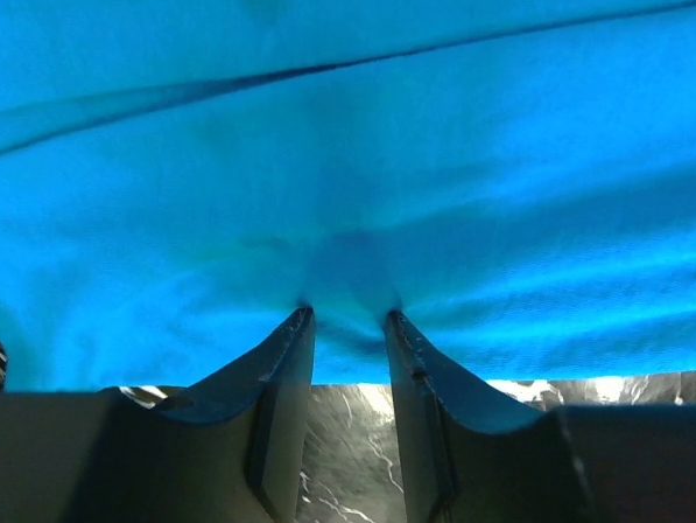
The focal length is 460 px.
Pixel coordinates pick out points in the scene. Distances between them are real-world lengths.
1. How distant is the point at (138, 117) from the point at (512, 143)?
3.9 inches or so.
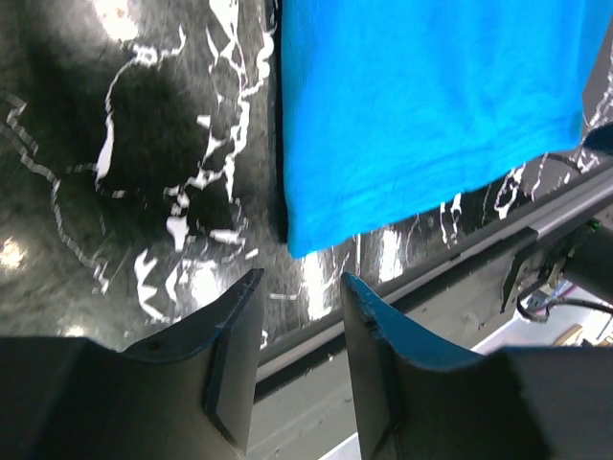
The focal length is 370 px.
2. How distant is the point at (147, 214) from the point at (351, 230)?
3.7 inches or so.
